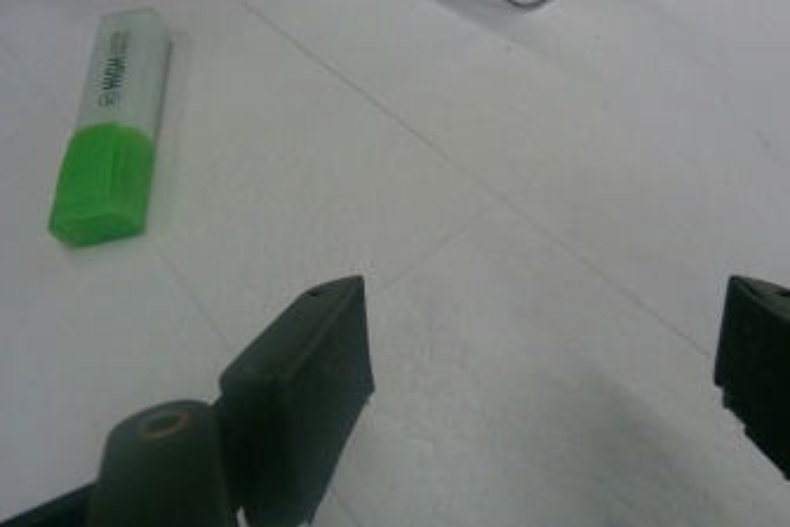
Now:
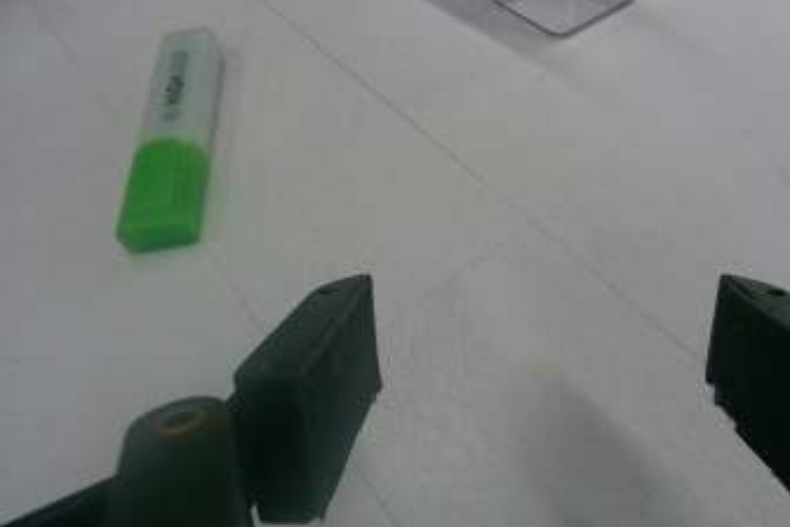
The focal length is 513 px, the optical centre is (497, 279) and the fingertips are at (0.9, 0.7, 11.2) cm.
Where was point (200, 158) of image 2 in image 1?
[143, 144]
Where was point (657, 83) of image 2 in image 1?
[629, 51]
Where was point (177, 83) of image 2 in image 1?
[117, 66]
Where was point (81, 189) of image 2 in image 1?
[12, 181]
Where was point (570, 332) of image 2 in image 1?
[544, 312]
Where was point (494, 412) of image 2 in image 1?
[464, 401]
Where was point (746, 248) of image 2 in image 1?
[727, 217]
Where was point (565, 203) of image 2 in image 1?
[536, 178]
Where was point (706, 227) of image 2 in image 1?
[685, 197]
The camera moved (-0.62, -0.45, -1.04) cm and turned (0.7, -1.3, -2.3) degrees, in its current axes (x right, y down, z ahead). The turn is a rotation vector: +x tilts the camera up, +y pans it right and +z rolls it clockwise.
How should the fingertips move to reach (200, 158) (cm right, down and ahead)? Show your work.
Same point in image 1: (143, 144)
Lens distortion: small
Corrected for the turn = (143, 144) rotated by (-0.7, 1.3, 2.3) degrees = (166, 139)
Shift in x = 166 − 200 = -34 px
Pixels from centre = 166 − 497 = -331 px
Depth = (focal length × move right − pixels from centre × move ahead) ÷ shift = (513 × (-0.62) − (-331) × (-1.04)) ÷ (-34) = (-318.06 − 344.24) ÷ (-34) = -662.3 ÷ (-34) = 19.5 cm
Right of the camera = (x − centre x) × depth ÷ focal length = (200 − 497) × 19.5 ÷ 513 = -11.3 cm
Down from the camera = (y − centre y) × depth ÷ focal length = (158 − 279) × 19.5 ÷ 513 = -4.6 cm
Offset = (right, down, depth) − fingertips = (-11.3, -4.6, 19.5) − (0.9, 0.7, 11.2) = (-12.2, -5.3, 8.3) cm
If I closed now, would that point be between the fingertips? no
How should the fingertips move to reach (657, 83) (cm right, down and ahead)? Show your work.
Same point in image 1: (629, 51)
Lens distortion: small
Corrected for the turn = (629, 51) rotated by (-0.7, 1.3, 2.3) degrees = (650, 63)
Shift in y = 63 − 83 = -20 px
Pixels from centre = 63 − 279 = -216 px
Depth = (focal length × move down − pixels from centre × move ahead) ÷ shift = (513 × (-0.45) − (-216) × (-1.04)) ÷ (-20) = (-230.85 − 224.64) ÷ (-20) = -455.49 ÷ (-20) = 22.8 cm
Right of the camera = (x − centre x) × depth ÷ focal length = (657 − 497) × 22.8 ÷ 513 = 7.1 cm
Down from the camera = (y − centre y) × depth ÷ focal length = (83 − 279) × 22.8 ÷ 513 = -8.7 cm
Offset = (right, down, depth) − fingertips = (7.1, -8.7, 22.8) − (0.9, 0.7, 11.2) = (6.2, -9.4, 11.6) cm
If I closed now, would that point be between the fingertips? no
